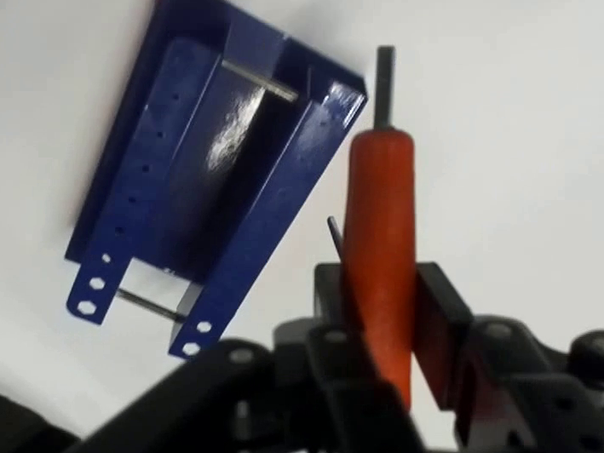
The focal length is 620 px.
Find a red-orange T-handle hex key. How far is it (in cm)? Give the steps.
Position in the image: (377, 243)
Edges: (344, 227), (414, 227)
Size in pixels = 414 - 344 = 70 px
Actual size: about 1.8 cm
Distance = focal length * actual size / size in pixels = 620 * 1.8 / 70 = 15.9 cm
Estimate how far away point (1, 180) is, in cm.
41.5
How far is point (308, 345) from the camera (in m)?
0.127
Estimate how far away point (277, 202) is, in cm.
35.7
